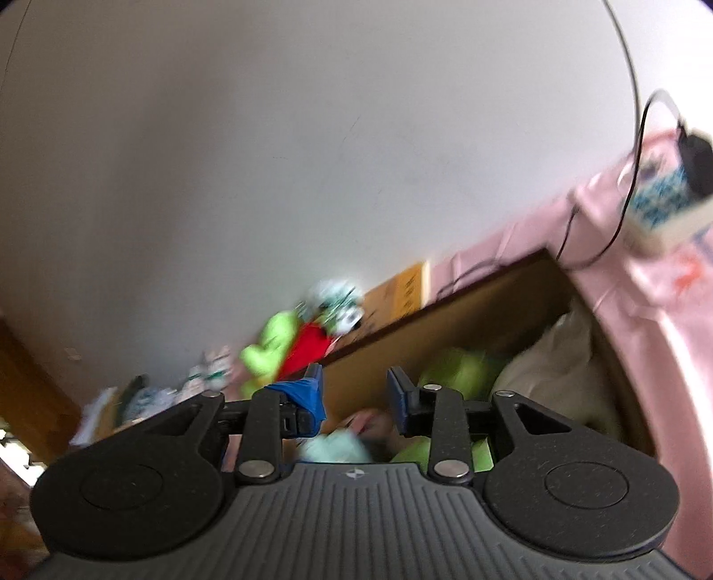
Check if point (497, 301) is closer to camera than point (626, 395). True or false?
false
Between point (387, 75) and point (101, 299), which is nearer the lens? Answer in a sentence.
That's point (387, 75).
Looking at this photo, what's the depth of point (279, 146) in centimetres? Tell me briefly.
48.6 cm from the camera.
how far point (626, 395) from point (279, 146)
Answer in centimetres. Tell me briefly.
Estimated: 53.0 cm.
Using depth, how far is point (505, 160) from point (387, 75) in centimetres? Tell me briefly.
Around 21.1 cm, point to point.
